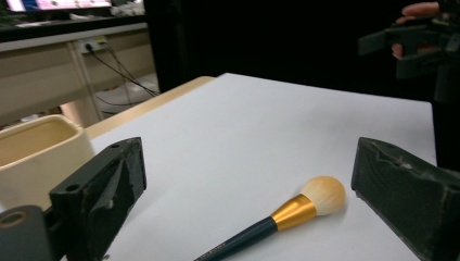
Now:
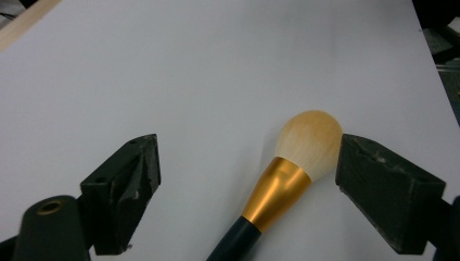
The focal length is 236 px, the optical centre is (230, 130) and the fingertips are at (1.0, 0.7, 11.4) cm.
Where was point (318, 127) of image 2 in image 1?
[327, 183]
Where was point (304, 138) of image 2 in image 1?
[316, 187]
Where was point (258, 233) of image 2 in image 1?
[276, 229]
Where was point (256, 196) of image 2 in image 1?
[281, 208]
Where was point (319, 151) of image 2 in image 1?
[324, 195]
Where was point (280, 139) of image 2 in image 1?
[302, 187]
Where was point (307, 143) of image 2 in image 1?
[318, 189]
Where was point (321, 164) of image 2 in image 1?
[325, 202]
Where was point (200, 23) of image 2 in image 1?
[273, 118]
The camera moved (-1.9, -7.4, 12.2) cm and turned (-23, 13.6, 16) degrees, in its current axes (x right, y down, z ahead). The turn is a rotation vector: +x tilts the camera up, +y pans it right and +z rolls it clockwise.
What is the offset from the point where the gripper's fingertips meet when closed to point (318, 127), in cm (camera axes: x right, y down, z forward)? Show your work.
In image 1: (327, 183)
Lens distortion: small
Without the rotation = (327, 183) rotated by (23, -13.6, -16) degrees = (264, 68)
Disparity in y = 68 − 127 = -59 px
Pixels from centre = 68 − 130 = -62 px
Depth = (focal length × move down − pixels from centre × move ahead) ÷ disparity = (236 × (-7.4) − (-62) × 12.2) ÷ (-59) = (-1746.4 − (-756.4)) ÷ (-59) = -990 ÷ (-59) = 16.8 cm
Right of the camera = (x − centre x) × depth ÷ focal length = (318 − 230) × 16.8 ÷ 236 = 6.3 cm
Down from the camera = (y − centre y) × depth ÷ focal length = (127 − 130) × 16.8 ÷ 236 = -0.2 cm
From the fingertips = (right, down, depth) − fingertips = (6.3, -0.2, 16.8) − (1.0, 0.7, 11.4) = (5.3, -0.9, 5.4) cm
Would closing now pinch that exact spot? no
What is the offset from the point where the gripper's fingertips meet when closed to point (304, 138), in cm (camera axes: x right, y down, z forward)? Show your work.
In image 1: (316, 187)
Lens distortion: small
Without the rotation = (316, 187) rotated by (23, -13.6, -16) degrees = (255, 74)
Disparity in y = 74 − 138 = -64 px
Pixels from centre = 74 − 130 = -56 px
Depth = (focal length × move down − pixels from centre × move ahead) ÷ disparity = (236 × (-7.4) − (-56) × 12.2) ÷ (-64) = (-1746.4 − (-683.2)) ÷ (-64) = -1063.2 ÷ (-64) = 16.6 cm
Right of the camera = (x − centre x) × depth ÷ focal length = (304 − 230) × 16.6 ÷ 236 = 5.2 cm
Down from the camera = (y − centre y) × depth ÷ focal length = (138 − 130) × 16.6 ÷ 236 = 0.6 cm
From the fingertips = (right, down, depth) − fingertips = (5.2, 0.6, 16.6) − (1.0, 0.7, 11.4) = (4.2, -0.1, 5.2) cm
Would closing now pinch that exact spot? no
